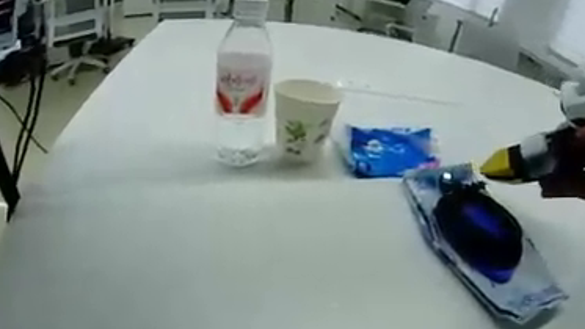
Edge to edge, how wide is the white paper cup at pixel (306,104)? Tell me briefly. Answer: 5.8 cm, roughly.
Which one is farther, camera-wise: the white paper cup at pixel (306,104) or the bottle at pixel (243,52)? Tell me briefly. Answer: The white paper cup.
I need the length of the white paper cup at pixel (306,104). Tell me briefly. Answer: Estimated 9.3 cm.
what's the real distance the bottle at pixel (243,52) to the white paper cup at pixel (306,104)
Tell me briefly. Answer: Approximately 8.2 cm.
